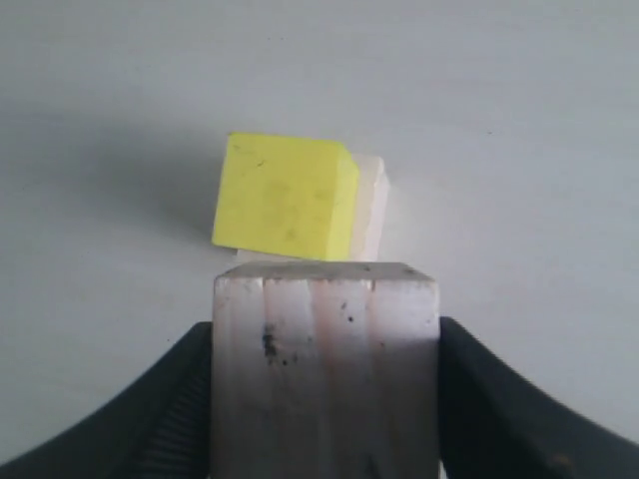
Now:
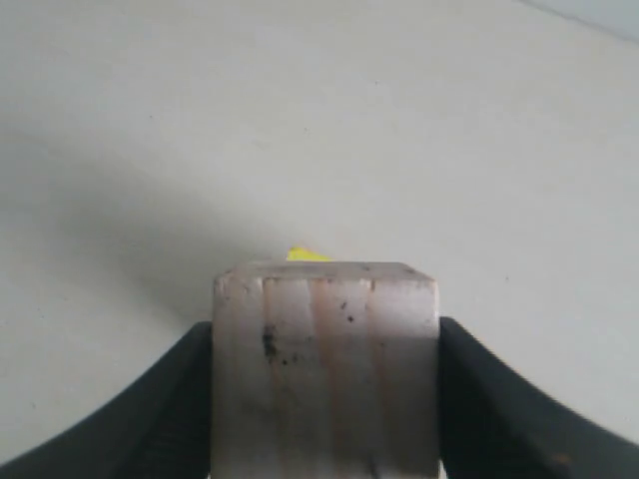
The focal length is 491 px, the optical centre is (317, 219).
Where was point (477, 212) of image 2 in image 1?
[457, 69]
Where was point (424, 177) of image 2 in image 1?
[399, 48]
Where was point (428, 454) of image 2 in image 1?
on the gripper
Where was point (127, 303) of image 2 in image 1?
[160, 227]
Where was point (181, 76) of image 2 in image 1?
[159, 17]
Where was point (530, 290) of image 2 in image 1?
[521, 132]
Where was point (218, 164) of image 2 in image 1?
[208, 88]
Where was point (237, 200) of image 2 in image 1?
[230, 117]
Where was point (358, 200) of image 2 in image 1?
[339, 88]
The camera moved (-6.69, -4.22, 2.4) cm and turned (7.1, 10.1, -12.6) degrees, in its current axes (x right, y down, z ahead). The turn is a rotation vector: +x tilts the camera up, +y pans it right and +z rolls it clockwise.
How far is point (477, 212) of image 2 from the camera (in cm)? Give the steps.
Same point in image 1: (457, 69)
Lens distortion: small
Without the rotation = (457, 69) rotated by (-7.1, -10.1, 12.6) degrees = (386, 160)
Shift in x = 386 - 477 = -91 px
Pixels from centre = 386 - 317 = 69 px
Depth = (focal length · move right - pixels from centre · move ahead) / shift = (491 · (-6.69) - 69 · 2.4) / (-91) = (-3284.79 - 165.6) / (-91) = -3450.39 / (-91) = 37.9 cm
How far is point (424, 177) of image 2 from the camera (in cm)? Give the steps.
Same point in image 1: (399, 48)
Lens distortion: small
Without the rotation = (399, 48) rotated by (-7.1, -10.1, 12.6) degrees = (338, 127)
Shift in x = 338 - 424 = -86 px
Pixels from centre = 338 - 317 = 21 px
Depth = (focal length · move right - pixels from centre · move ahead) / shift = (491 · (-6.69) - 21 · 2.4) / (-86) = (-3284.79 - 50.4) / (-86) = -3335.19 / (-86) = 38.8 cm
